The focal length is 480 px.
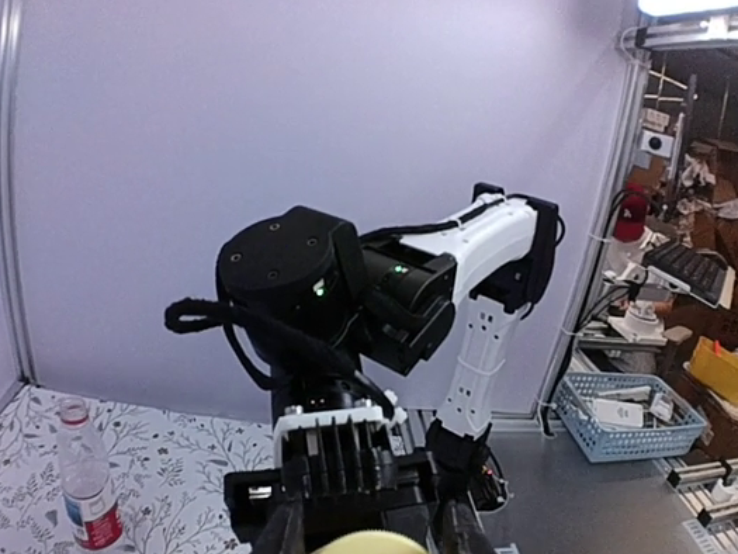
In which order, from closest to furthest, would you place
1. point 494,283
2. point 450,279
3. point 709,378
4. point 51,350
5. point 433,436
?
point 450,279, point 494,283, point 433,436, point 51,350, point 709,378

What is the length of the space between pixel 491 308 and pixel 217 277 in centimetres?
37.3

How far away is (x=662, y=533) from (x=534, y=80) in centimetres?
75.9

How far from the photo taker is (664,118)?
670 millimetres

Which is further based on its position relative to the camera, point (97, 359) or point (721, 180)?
point (721, 180)

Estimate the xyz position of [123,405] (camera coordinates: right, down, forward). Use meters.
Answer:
(-0.428, 0.222, 0.740)

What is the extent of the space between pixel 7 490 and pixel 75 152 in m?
0.525

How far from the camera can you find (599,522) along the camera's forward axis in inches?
24.87

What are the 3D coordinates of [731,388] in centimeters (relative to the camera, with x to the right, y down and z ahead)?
(120.8, 36.8, 125.4)

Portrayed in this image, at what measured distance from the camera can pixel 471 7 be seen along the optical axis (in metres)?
0.636

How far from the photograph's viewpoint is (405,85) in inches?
26.42

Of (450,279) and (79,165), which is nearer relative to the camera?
(450,279)

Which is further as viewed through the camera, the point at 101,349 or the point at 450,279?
the point at 101,349

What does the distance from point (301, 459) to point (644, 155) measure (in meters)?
0.807

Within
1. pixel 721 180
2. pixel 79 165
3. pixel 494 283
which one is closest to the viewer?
pixel 494 283

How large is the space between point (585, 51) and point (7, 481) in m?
1.102

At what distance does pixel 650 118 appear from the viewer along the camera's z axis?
689 mm

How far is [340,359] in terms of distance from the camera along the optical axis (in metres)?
0.239

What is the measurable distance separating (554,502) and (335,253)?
661 millimetres

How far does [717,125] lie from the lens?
3.332 metres

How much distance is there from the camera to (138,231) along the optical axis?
710 mm

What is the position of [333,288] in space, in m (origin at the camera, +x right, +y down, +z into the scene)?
(-0.016, 0.006, 0.225)

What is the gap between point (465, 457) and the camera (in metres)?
0.590
